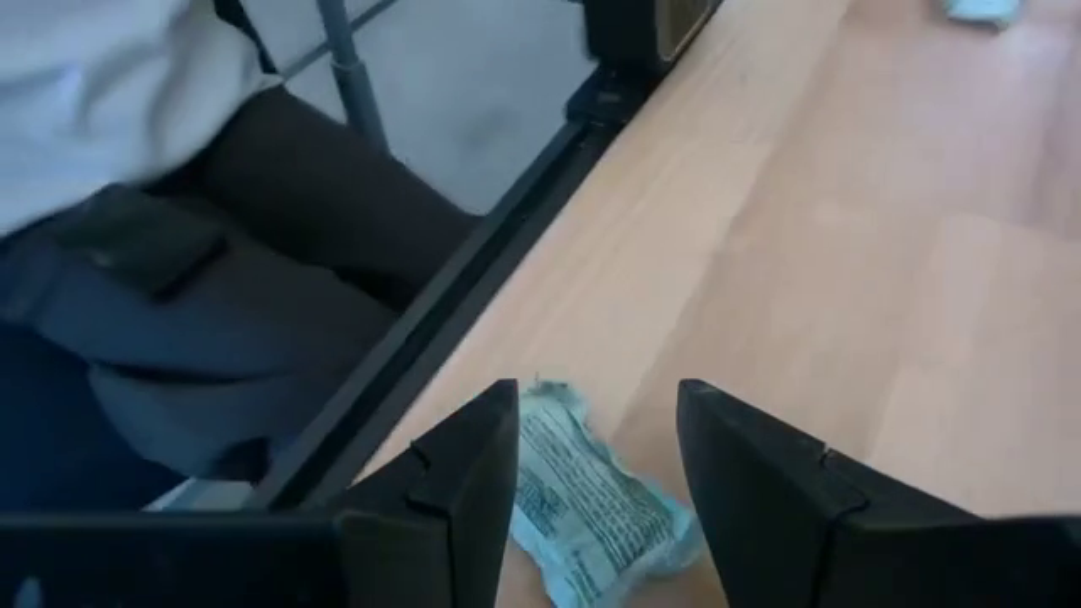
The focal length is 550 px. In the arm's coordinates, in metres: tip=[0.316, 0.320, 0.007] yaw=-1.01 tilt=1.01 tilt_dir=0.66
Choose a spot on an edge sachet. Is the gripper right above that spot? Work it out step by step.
Edge sachet: pixel (595, 500)
Where the gripper would land: (602, 429)
Offset right in the image ~ -0.002 m
Offset up in the image ~ -0.016 m
Image right, in the arm's axes = (cos(yaw), sin(yaw)) = (cos(-1.01), sin(-1.01)) = (0.532, -0.847)
Image up, in the arm's axes = (-sin(yaw), cos(yaw)) = (0.847, 0.532)
Move = offset right * image right + offset up * image up = -0.002 * (0.532, -0.847) + (-0.016) * (0.847, 0.532) = (-0.015, -0.007) m
Target = tip + move = (0.316, 0.320) + (-0.015, -0.007) = (0.301, 0.313) m
Distance to move = sqrt((-0.015)**2 + (-0.007)**2) = 0.017 m
Lined up (within 0.02 m)? 0.017 < 0.02, so yes
